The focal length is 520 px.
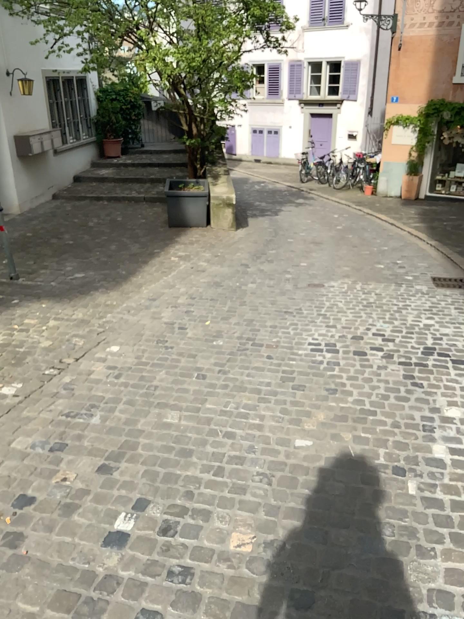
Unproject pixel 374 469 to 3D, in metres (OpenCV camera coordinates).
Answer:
(0.67, 0.78, 2.42)

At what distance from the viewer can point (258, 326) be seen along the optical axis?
421 cm

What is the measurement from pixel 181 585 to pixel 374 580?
2.23 ft

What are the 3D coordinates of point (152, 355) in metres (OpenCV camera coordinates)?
(-0.56, 0.37, 3.67)

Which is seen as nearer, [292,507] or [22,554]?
[22,554]

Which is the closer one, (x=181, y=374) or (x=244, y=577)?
(x=244, y=577)

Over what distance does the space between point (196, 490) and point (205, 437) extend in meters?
0.42

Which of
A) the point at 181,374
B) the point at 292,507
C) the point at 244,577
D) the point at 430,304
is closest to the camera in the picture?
the point at 244,577

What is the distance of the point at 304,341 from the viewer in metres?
3.92

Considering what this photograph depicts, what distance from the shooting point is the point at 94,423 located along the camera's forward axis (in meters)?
2.83

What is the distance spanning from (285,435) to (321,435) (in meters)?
0.19

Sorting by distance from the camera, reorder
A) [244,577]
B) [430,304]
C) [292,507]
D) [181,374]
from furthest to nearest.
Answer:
[430,304], [181,374], [292,507], [244,577]

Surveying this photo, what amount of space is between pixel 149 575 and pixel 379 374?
2044mm

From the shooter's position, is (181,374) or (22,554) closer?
(22,554)

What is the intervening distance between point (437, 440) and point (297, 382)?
92 cm

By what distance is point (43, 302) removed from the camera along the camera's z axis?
4.66 meters

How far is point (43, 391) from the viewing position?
318cm

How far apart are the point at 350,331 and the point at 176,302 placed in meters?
1.61

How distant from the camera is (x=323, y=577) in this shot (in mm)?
1830

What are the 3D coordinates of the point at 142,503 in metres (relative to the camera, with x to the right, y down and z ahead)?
(-0.38, 0.86, 2.21)

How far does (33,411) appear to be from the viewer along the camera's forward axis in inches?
116

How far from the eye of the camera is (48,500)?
2.23 m

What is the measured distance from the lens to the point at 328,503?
86.4 inches
